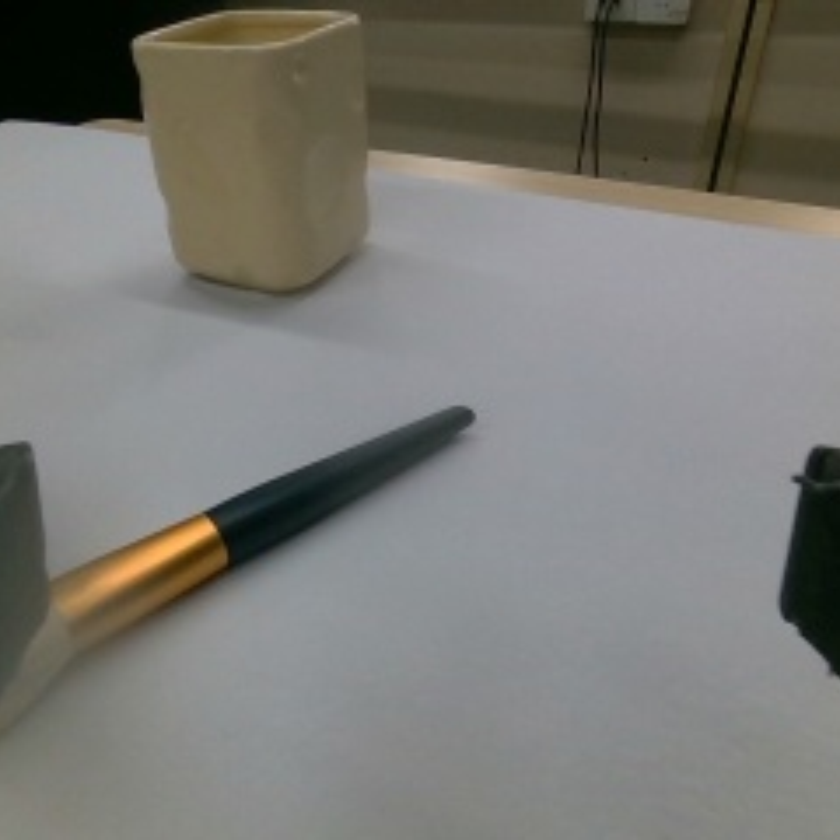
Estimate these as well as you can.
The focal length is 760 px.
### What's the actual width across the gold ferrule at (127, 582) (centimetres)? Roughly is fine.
2 cm

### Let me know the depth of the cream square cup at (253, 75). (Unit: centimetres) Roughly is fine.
29 cm

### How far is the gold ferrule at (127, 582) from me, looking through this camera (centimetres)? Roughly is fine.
20 cm

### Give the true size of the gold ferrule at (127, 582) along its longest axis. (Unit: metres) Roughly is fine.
0.04 m

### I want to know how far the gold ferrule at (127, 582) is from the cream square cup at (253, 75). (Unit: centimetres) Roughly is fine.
20 cm

